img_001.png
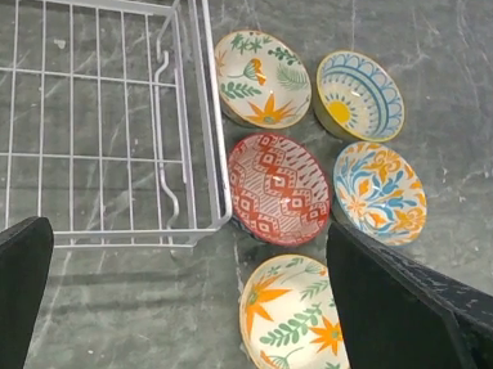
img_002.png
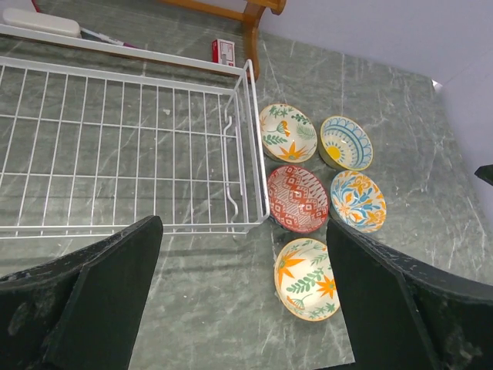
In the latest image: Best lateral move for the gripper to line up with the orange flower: right.
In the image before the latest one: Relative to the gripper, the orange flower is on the right.
